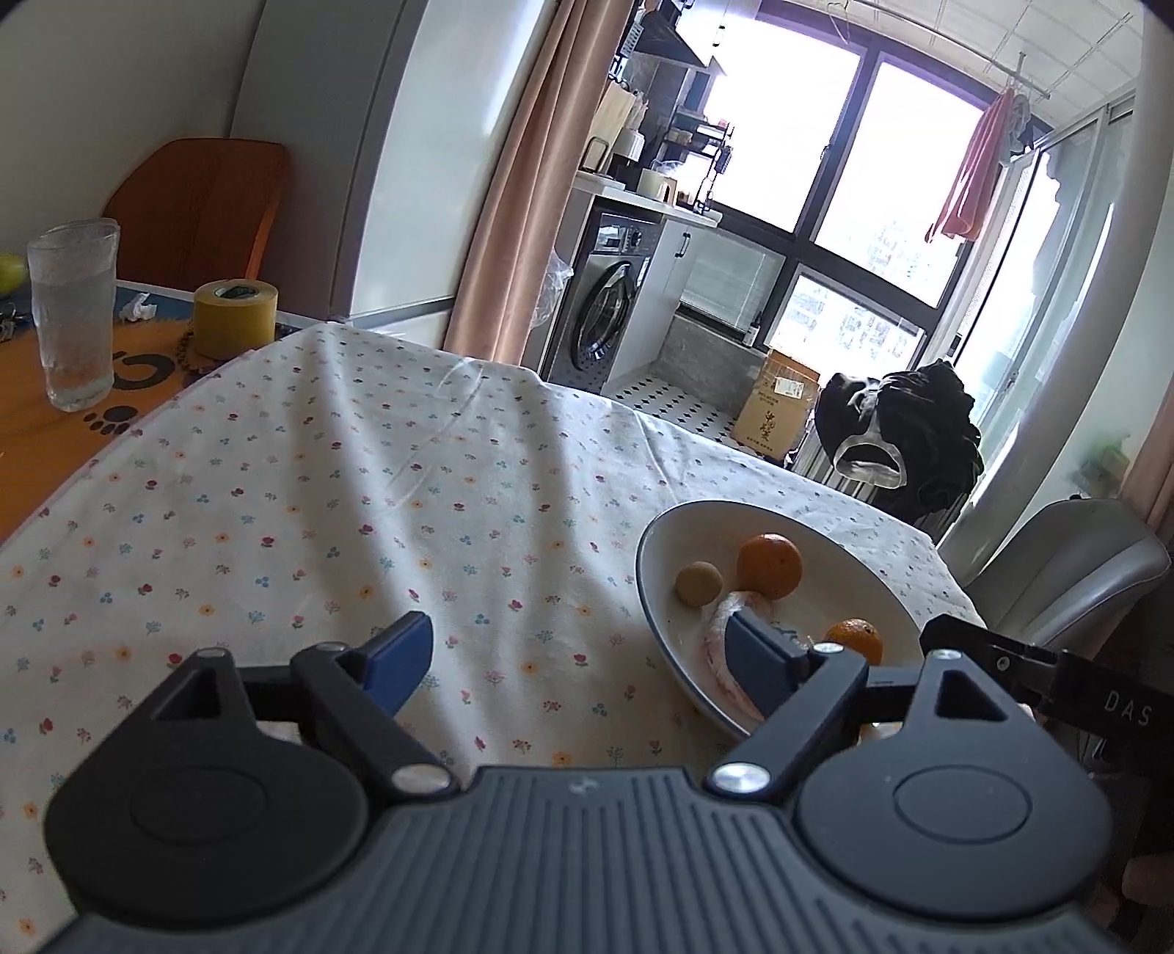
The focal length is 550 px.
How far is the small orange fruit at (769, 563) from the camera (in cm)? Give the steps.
Real size: about 4.1 cm
Opposite edges: (769, 534), (769, 599)
Size in pixels = 599 - 534 = 65 px
Distance = focal length * real size / size in pixels = 550 * 4.1 / 65 = 34.7 cm
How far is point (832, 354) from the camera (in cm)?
255.9
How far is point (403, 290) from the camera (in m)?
0.987
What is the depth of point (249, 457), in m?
0.291
